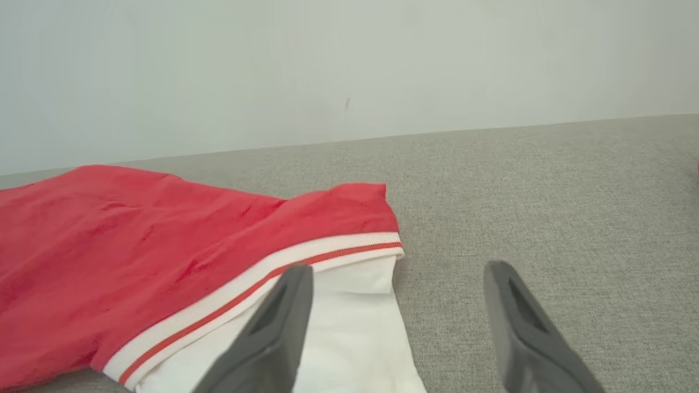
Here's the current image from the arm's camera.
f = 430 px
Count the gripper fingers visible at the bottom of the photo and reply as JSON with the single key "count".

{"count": 2}

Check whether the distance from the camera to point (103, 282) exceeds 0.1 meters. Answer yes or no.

yes

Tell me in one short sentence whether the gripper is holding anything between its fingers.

No, the gripper's fingers are open with nothing held between them.

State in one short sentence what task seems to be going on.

The gripper seems to be handling a piece of clothing or cloth, perhaps to fold or pick it up.

